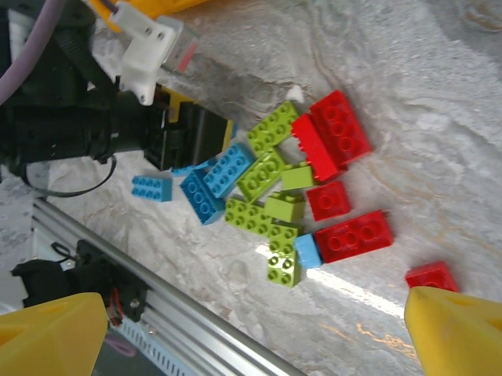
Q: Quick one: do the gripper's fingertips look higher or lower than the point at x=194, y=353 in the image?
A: Higher.
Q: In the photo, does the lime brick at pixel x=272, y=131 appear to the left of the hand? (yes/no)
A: No.
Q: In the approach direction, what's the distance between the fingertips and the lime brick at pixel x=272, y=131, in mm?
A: 257
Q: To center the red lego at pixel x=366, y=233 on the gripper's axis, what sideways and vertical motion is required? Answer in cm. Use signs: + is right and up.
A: [10.2, -8.1]
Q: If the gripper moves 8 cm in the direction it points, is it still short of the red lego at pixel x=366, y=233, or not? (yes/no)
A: Yes.
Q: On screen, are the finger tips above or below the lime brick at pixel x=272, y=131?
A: Below.
